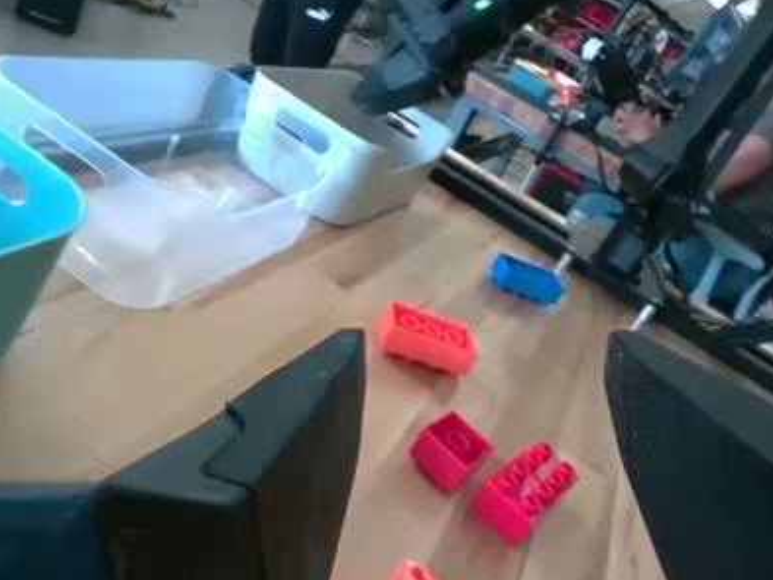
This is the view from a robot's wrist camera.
If objects in the photo were listed from top to bottom, which of the red block at (449, 451) or the orange block at (427, 337) would come later?
Answer:
the red block
Which of the orange block at (427, 337) or the red block at (449, 451) would a wiper moving downward from the image's top border reach sooner?
Answer:
the orange block
